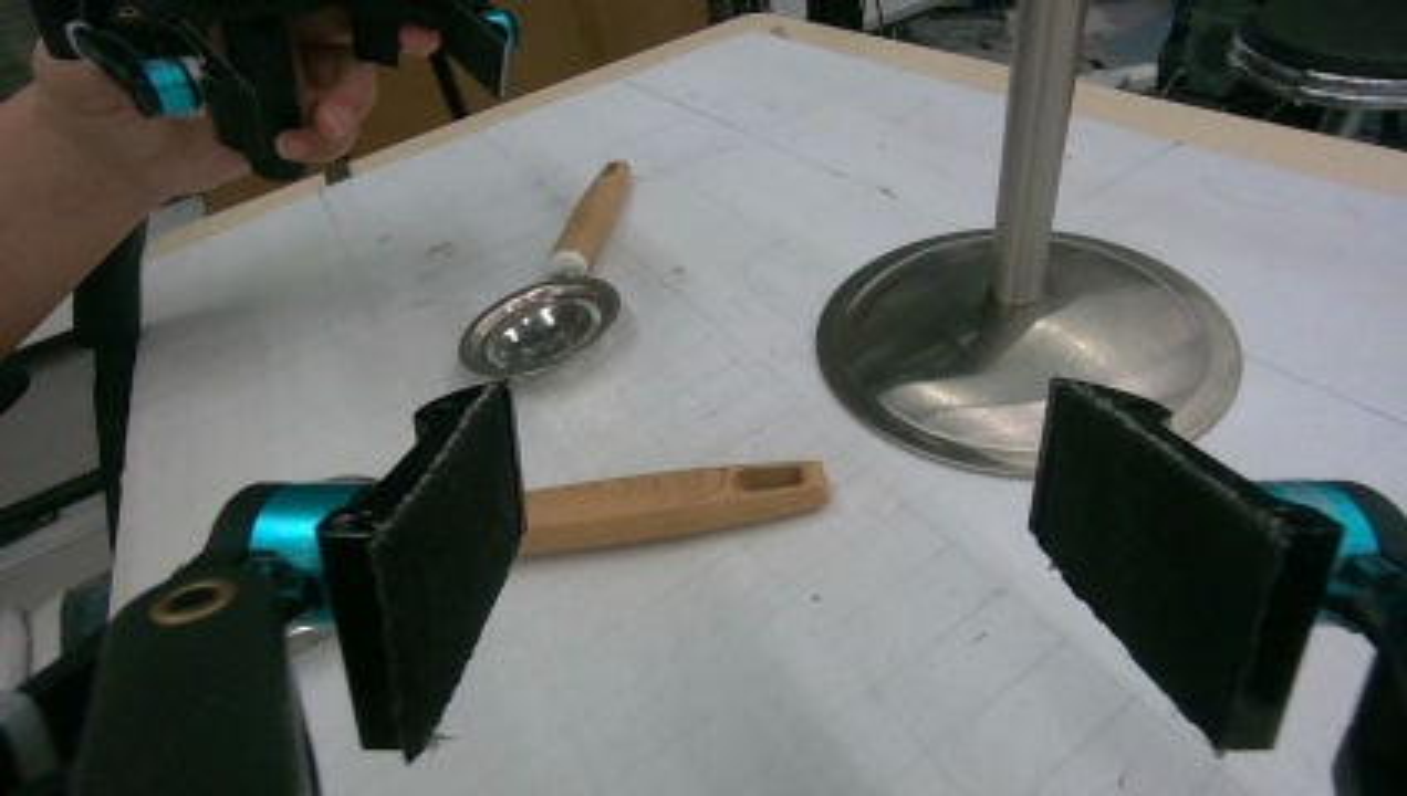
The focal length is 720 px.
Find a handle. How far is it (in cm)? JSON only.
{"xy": [658, 505], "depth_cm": 22.1}
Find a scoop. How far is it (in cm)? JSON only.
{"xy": [555, 316], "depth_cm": 32.3}
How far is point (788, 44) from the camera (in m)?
0.590
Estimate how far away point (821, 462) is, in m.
0.244
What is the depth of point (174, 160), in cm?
31.2
